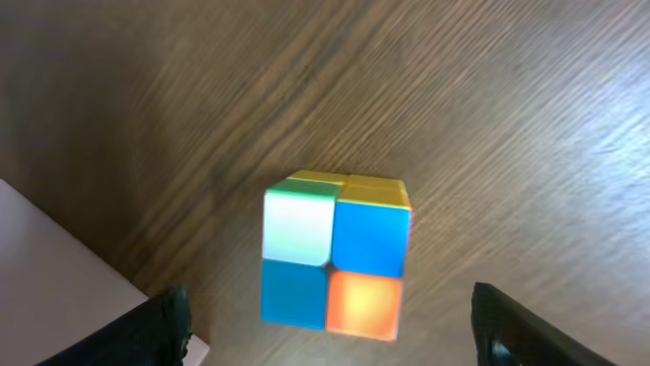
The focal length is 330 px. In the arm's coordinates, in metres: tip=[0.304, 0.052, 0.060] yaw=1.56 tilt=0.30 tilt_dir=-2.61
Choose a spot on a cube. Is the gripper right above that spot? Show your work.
Cube: pixel (295, 283)
Where the gripper would land: (330, 274)
Gap right in the picture: about -0.013 m
Gap up in the picture: about -0.004 m
Picture right, in the arm's axes = (cos(yaw), sin(yaw)) = (cos(1.56), sin(1.56)) = (0.011, 1.000)
Picture up, in the arm's axes = (-sin(yaw), cos(yaw)) = (-1.000, 0.011)
Move = gap right * picture right + gap up * picture up = -0.013 * (0.011, 1.000) + (-0.004) * (-1.000, 0.011) = (0.004, -0.013) m
Target = tip + move = (0.304, 0.052) + (0.004, -0.013) = (0.308, 0.039) m
Distance to move = sqrt(0.004^2 + (-0.013)^2) = 0.014 m
Lined up (within 0.02 m)? 0.014 < 0.02, so yes
